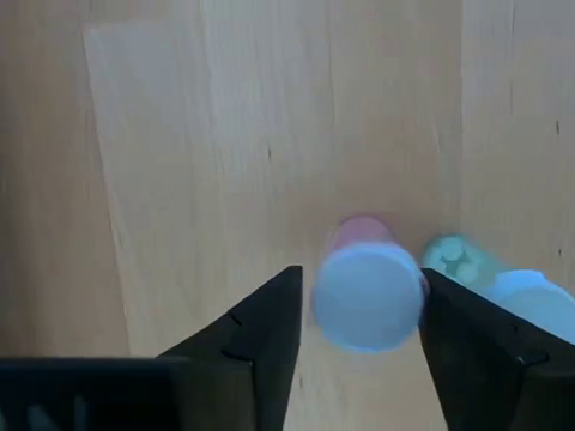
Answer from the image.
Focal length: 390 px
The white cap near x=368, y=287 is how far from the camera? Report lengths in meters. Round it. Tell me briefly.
In this image, the depth of the white cap near x=368, y=287 is roughly 0.09 m.
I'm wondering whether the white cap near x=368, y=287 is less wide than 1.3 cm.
no
